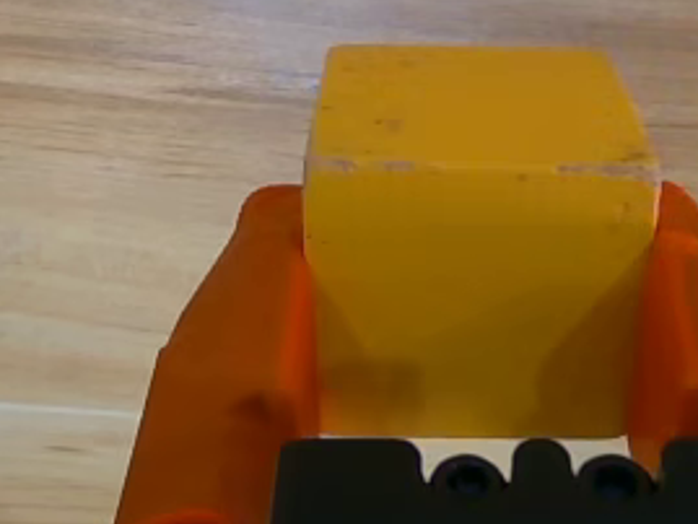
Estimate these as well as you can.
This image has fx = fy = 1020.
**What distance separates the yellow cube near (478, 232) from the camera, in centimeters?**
That's 12.2 centimeters.

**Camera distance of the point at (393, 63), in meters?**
Somewhere near 0.139 meters.

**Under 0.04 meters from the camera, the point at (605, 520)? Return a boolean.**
False

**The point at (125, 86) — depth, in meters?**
Maybe 0.227 meters.

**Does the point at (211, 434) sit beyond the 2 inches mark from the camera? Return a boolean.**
True

